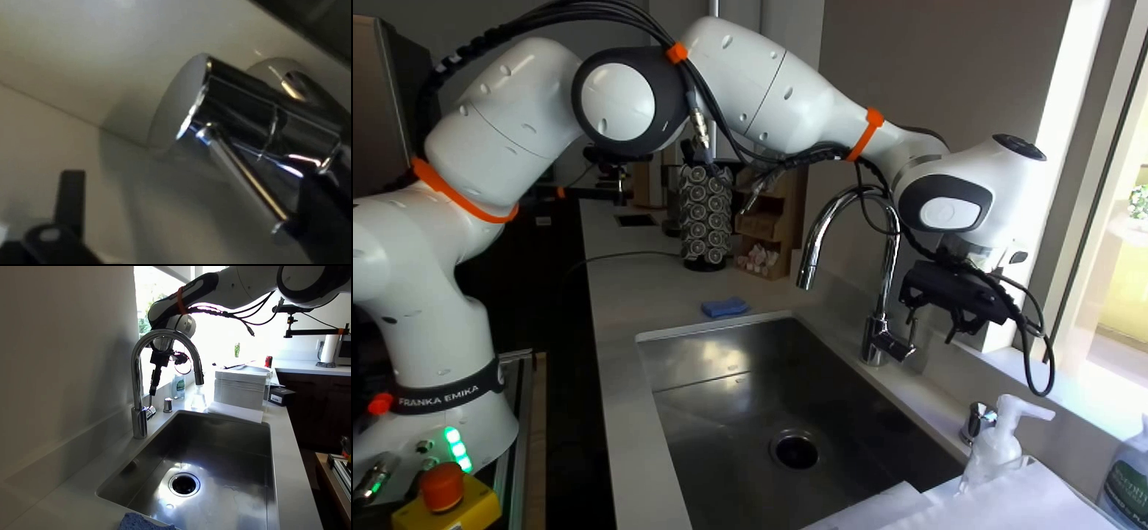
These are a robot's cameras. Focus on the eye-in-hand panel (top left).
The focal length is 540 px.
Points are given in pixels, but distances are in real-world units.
straight-line distance the point at [159, 55] to the point at [40, 104]: 0.066 m
d_depth(the point at [40, 104], the thin lever at [247, 180]): 0.081 m
depth reading for the point at [298, 55]: 0.313 m
